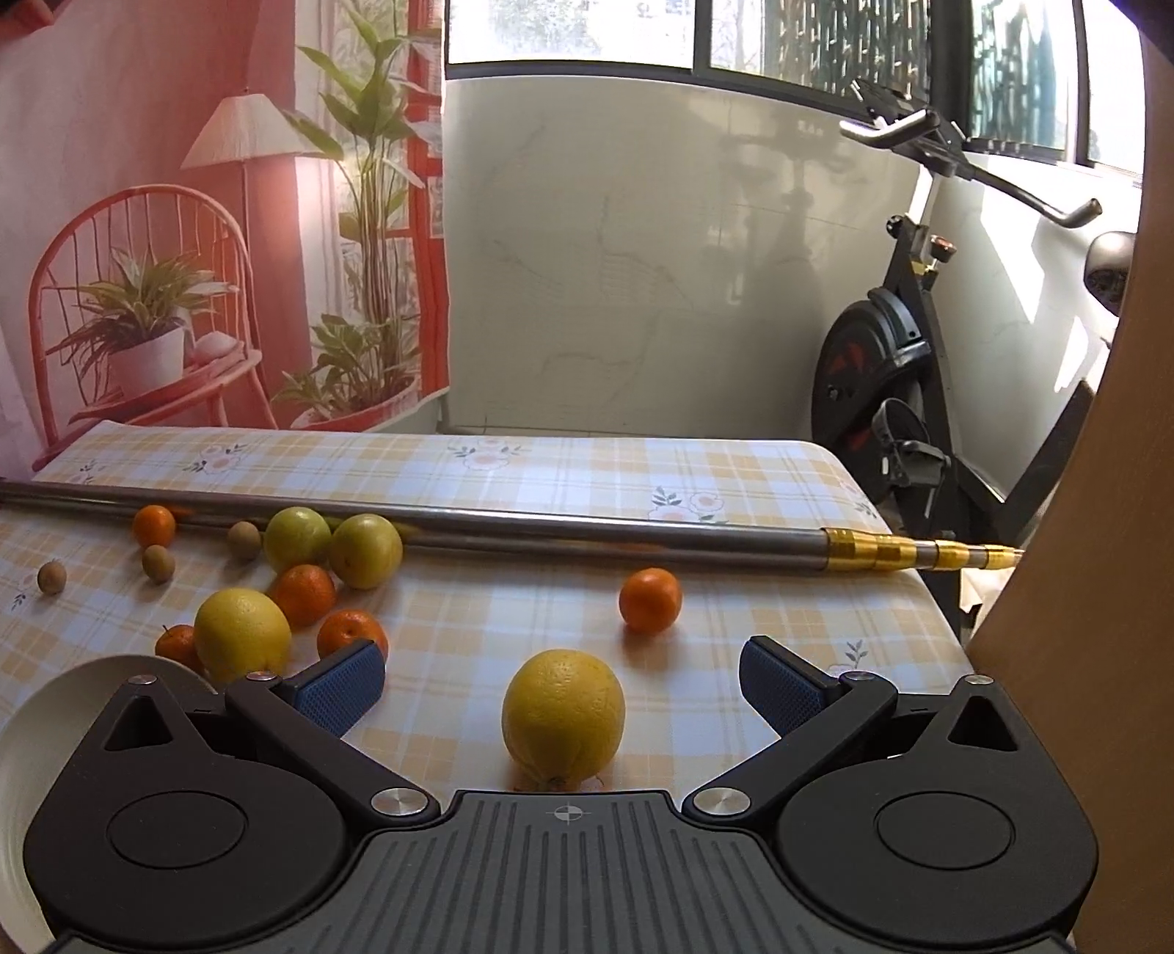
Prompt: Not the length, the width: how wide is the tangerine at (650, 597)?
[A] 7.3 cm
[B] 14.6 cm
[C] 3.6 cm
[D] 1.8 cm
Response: [C] 3.6 cm

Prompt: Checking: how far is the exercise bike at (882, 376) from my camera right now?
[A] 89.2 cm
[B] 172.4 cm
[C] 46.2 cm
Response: [A] 89.2 cm

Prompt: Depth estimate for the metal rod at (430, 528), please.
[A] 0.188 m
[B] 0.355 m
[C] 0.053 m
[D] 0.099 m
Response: [B] 0.355 m

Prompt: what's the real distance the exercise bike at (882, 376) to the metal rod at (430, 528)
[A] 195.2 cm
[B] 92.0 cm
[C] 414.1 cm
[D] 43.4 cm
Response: [B] 92.0 cm

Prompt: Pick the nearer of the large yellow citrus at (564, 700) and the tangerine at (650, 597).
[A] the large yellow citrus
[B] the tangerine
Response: [A] the large yellow citrus

